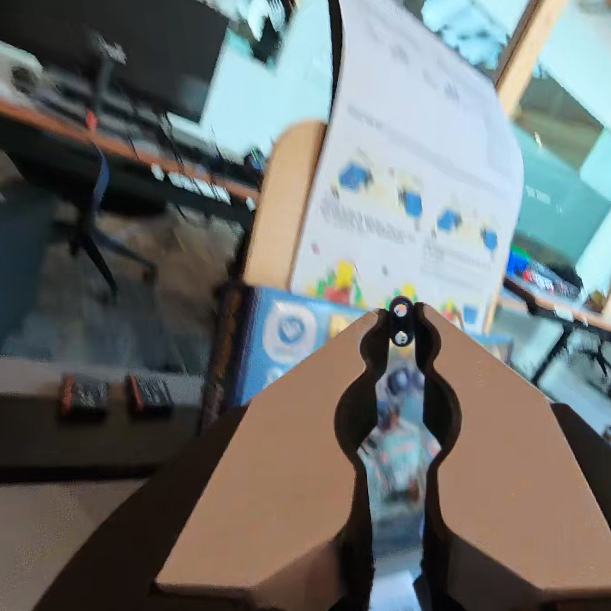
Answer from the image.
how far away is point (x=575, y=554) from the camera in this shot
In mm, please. 58 millimeters
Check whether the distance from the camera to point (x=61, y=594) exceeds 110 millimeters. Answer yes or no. no
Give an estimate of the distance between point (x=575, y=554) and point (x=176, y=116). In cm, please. 169.4 centimeters
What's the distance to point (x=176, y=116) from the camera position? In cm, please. 160.8 centimeters
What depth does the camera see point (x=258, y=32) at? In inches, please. 170.5 inches
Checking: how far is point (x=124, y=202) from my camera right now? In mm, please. 2036 millimeters
